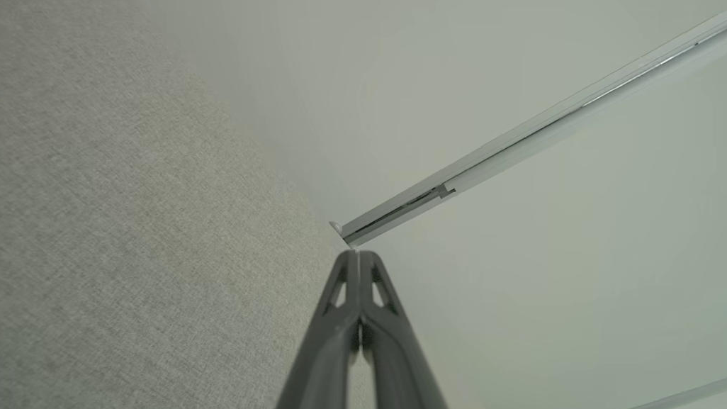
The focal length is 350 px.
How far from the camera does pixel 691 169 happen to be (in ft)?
2.348

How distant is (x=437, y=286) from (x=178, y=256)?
770mm

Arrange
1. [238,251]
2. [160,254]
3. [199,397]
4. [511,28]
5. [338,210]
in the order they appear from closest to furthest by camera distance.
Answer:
[199,397], [160,254], [238,251], [511,28], [338,210]

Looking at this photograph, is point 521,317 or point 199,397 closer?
point 199,397

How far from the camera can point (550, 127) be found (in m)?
0.713

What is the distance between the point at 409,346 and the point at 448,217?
2.497 feet

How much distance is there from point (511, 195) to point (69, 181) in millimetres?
765

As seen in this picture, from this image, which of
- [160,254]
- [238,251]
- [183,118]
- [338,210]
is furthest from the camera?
[338,210]

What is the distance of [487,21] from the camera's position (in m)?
0.635

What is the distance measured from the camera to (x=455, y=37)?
2.129 ft

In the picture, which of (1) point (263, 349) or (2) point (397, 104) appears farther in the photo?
(2) point (397, 104)

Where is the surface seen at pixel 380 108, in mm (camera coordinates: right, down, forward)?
(32, -189, 707)

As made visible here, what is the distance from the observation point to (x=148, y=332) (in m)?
0.166

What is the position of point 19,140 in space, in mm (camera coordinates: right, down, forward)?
(-168, -31, 166)

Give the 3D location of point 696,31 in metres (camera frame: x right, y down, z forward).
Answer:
(0.585, -0.306, 0.607)

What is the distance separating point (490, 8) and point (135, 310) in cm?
69.0

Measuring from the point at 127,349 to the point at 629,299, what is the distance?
3.605 ft

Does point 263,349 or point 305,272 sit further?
point 305,272

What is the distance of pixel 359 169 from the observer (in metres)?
0.765

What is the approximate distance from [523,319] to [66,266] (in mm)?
1003

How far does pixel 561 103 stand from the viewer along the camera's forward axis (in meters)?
0.688

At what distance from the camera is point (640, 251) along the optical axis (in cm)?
81.3

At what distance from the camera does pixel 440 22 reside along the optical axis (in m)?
0.640
